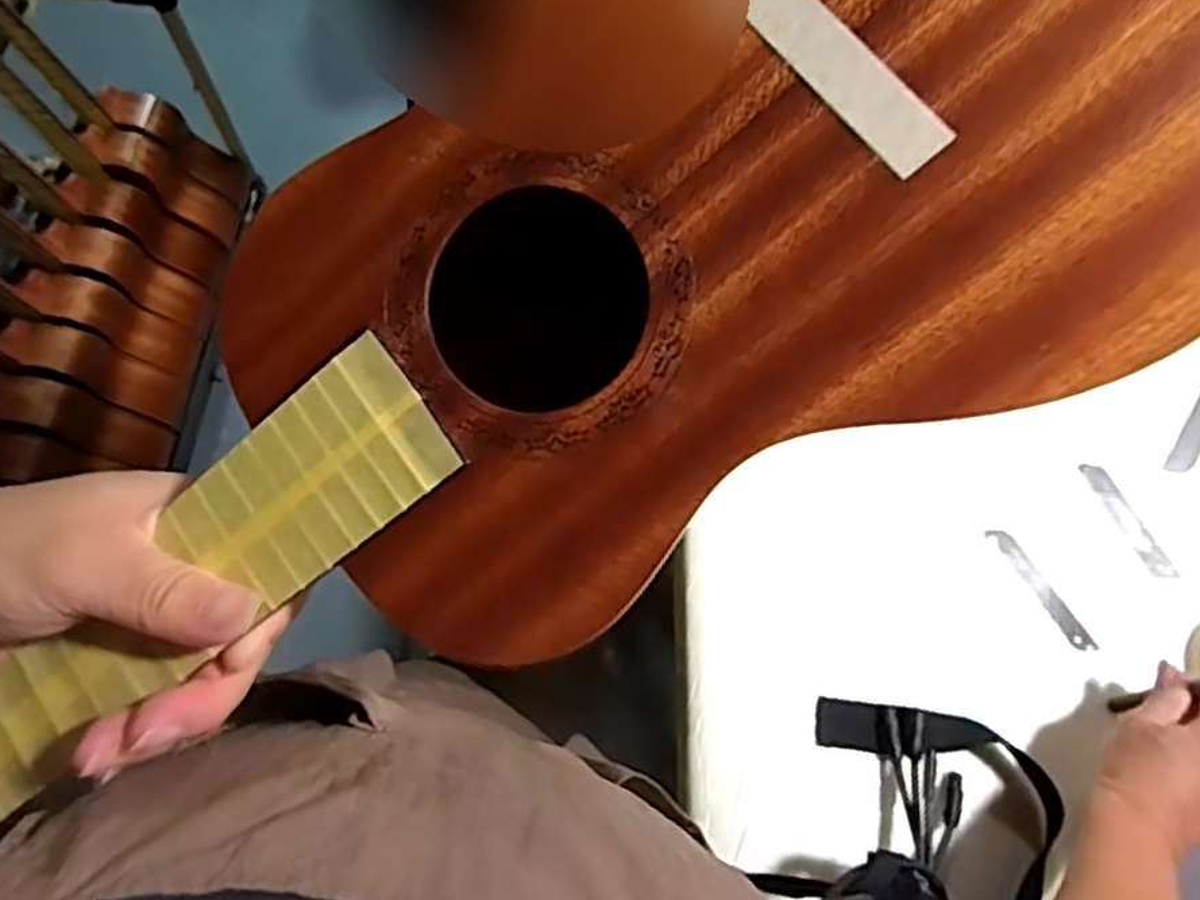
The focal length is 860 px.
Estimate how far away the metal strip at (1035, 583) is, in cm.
59.9
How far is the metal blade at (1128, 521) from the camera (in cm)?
61.9
